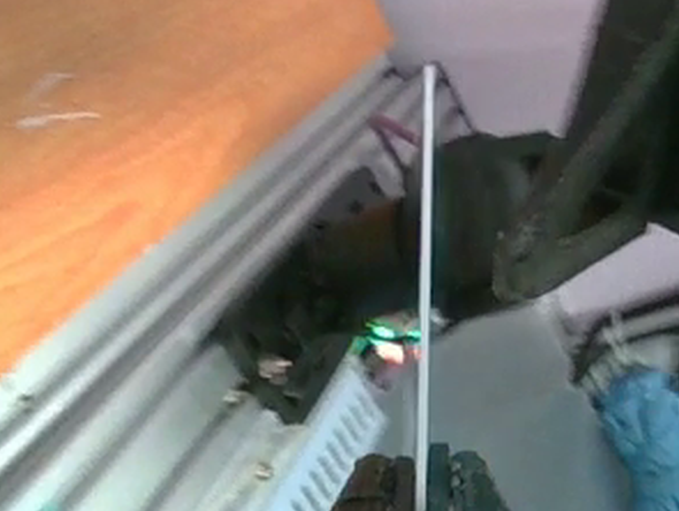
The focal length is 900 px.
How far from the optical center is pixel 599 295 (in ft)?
2.666

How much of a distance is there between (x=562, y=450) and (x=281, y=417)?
352 mm

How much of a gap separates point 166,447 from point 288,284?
0.116 metres

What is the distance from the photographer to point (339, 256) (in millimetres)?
482

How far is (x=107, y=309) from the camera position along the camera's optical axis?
0.394 metres

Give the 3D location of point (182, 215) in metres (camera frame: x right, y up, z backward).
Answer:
(-0.075, 0.020, -0.442)

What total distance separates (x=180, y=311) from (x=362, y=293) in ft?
0.329

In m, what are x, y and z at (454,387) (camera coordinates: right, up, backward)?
(0.079, -0.089, -0.614)

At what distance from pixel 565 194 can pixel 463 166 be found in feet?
0.801

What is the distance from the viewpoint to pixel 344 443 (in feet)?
1.602

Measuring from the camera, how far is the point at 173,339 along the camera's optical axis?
0.415m

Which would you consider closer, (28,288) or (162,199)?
(28,288)

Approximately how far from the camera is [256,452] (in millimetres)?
434

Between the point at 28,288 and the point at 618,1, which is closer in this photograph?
the point at 618,1

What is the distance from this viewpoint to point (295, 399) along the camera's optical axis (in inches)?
17.88

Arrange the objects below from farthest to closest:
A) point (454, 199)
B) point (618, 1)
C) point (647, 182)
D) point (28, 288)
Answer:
1. point (454, 199)
2. point (28, 288)
3. point (647, 182)
4. point (618, 1)

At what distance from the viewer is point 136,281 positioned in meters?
0.411

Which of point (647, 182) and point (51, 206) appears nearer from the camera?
point (647, 182)

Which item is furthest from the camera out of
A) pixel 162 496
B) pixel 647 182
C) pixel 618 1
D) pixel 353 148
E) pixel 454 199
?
pixel 353 148

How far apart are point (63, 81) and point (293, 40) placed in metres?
0.207

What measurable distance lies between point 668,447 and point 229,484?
0.514 meters

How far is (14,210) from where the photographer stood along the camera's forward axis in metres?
0.362

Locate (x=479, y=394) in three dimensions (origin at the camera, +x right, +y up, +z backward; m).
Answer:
(0.100, -0.097, -0.639)
